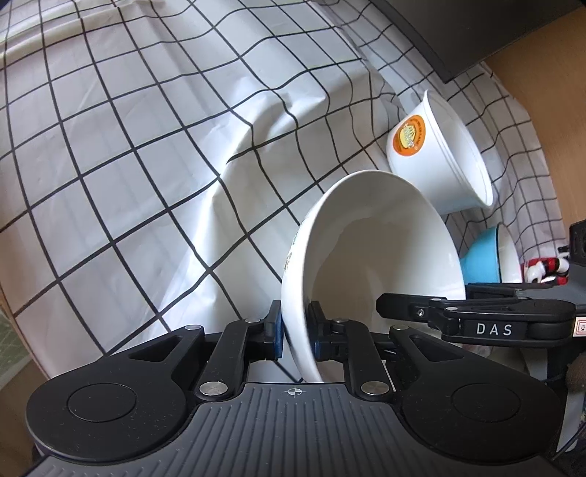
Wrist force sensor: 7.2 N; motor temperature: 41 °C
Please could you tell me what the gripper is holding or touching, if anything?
The gripper is holding the rim of a white bowl.
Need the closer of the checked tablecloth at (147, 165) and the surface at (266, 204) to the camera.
checked tablecloth at (147, 165)
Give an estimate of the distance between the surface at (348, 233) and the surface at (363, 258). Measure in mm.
24
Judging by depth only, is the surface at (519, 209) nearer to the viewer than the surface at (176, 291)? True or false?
False.
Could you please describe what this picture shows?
A wrist camera looks down past a black gripper at a white bowl on a white tablecloth with a black grid pattern, with a white cup-like container and a blue object nearby.
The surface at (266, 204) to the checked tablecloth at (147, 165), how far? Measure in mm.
84
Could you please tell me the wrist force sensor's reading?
7.2 N
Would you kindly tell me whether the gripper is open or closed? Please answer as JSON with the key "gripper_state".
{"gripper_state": "closed"}
